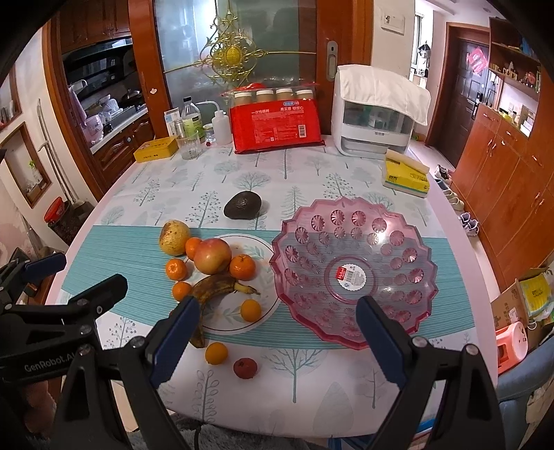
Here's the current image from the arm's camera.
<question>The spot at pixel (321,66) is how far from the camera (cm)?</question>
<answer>54.6</answer>
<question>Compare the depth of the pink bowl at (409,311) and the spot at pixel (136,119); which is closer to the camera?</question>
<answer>pink bowl at (409,311)</answer>
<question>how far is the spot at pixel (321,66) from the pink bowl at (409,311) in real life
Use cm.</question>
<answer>76.5</answer>
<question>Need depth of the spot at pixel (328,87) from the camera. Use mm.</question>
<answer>597</answer>
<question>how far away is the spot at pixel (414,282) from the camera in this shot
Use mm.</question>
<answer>297</answer>
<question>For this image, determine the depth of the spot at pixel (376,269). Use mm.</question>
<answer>356</answer>
